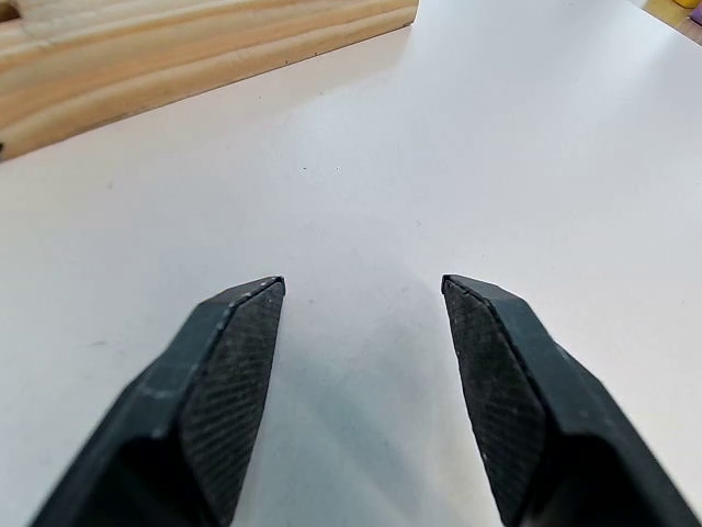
farther-by the spot at (x=343, y=240) vs the spot at (x=340, y=411) - 32 millimetres
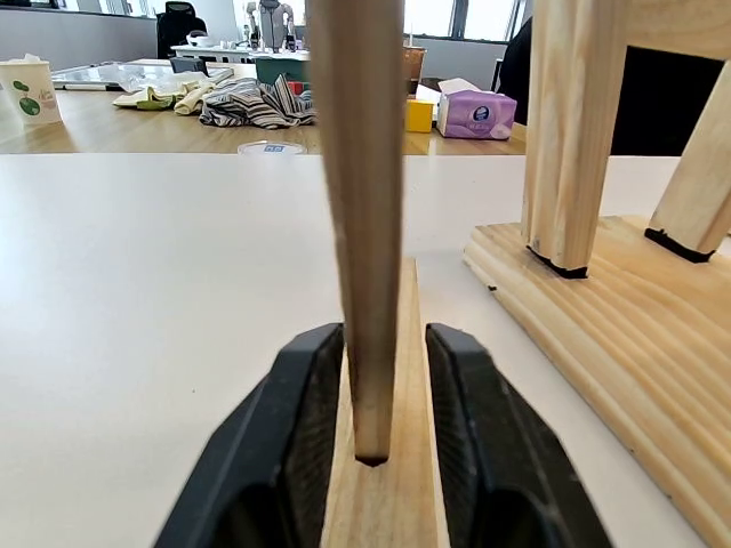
farther-by the spot at (x=476, y=234) vs the crossbar at pixel (x=360, y=228) - 161 millimetres
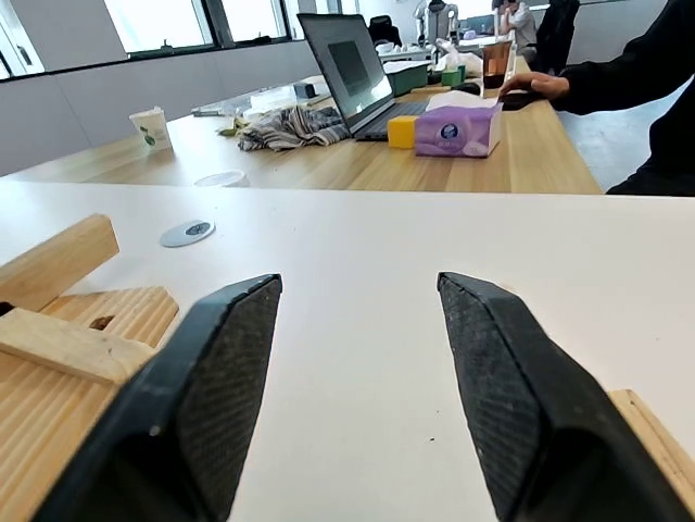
farther-by the wooden desk at pixel (x=326, y=157) vs the spot at (x=186, y=331) - 564 millimetres
